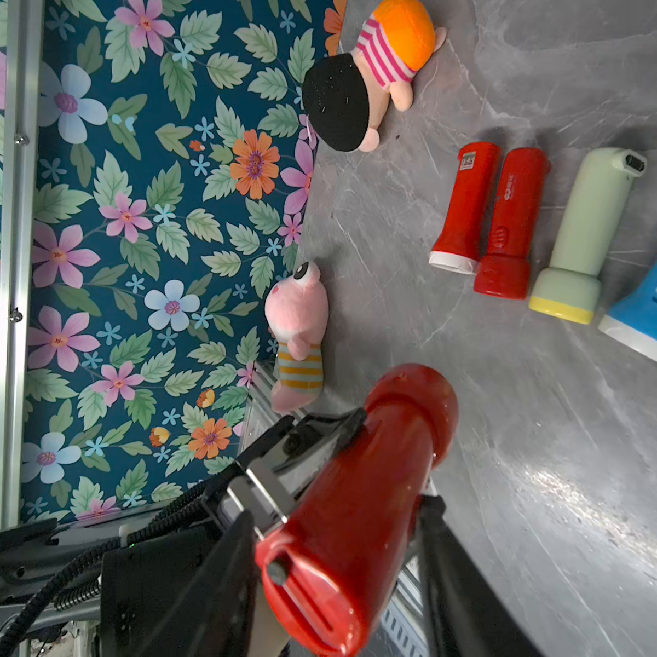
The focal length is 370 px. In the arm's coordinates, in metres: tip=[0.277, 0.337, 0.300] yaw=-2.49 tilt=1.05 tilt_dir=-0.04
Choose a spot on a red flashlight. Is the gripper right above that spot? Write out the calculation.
Red flashlight: pixel (501, 279)
Spot straight below the gripper: (649, 429)
Error right in the picture ≈ -0.079 m
Error up in the picture ≈ 0.111 m
Picture right, in the arm's axes = (cos(yaw), sin(yaw)) = (cos(-2.49), sin(-2.49)) = (-0.795, -0.606)
Picture up, in the arm's axes = (-sin(yaw), cos(yaw)) = (0.606, -0.795)
Move = error right × picture right + error up × picture up = -0.079 × (-0.795, -0.606) + 0.111 × (0.606, -0.795) = (0.130, -0.040) m
Target = tip + move = (0.277, 0.337) + (0.130, -0.040) = (0.407, 0.297) m
Distance to move = √(0.130² + (-0.040)²) = 0.136 m
Lined up (within 0.02 m)? 0.136 ≥ 0.02, so no
